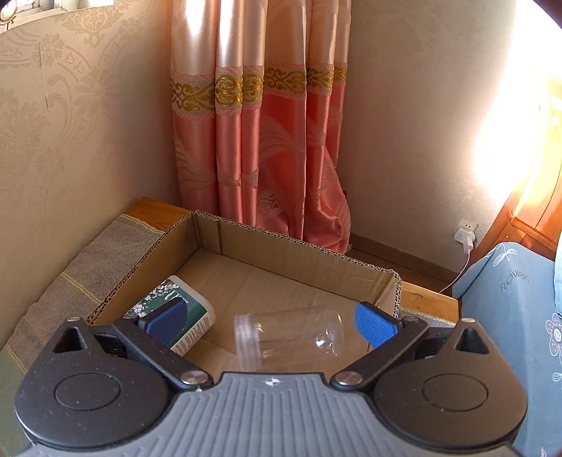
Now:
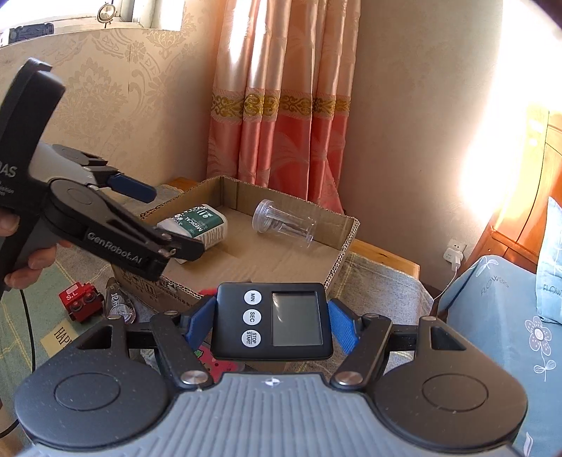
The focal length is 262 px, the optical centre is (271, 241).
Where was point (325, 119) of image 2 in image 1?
[322, 95]
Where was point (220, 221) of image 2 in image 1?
[202, 312]
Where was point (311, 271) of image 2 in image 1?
[337, 354]
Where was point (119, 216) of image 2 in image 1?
moved
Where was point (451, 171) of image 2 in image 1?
[463, 145]
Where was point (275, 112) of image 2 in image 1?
[260, 96]
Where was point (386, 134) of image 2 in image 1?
[390, 104]
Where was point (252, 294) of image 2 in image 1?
out of view
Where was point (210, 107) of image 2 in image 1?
[170, 98]
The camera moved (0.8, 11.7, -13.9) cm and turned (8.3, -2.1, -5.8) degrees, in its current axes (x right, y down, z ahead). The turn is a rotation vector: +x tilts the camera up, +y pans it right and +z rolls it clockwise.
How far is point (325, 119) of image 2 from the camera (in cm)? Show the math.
Match in image 1: (322, 95)
Lens distortion: too large to triangulate
Depth by eye ≈ 71.2 cm
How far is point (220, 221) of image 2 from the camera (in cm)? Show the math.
Match in image 1: (202, 312)
Lens distortion: small
Without the rotation = (202, 312) rotated by (-8.3, 2.1, 5.8) degrees = (200, 346)
Shift in y = 346 − 221 = 125 px
Pixels from centre = 346 − 241 = 105 px
Depth = (focal length × move down − pixels from centre × move ahead) / shift = (262 × 11.7 − 105 × (-13.9)) / 125 = (3065.4 − (-1459.5)) / 125 = 4524.9 / 125 = 36.2 cm
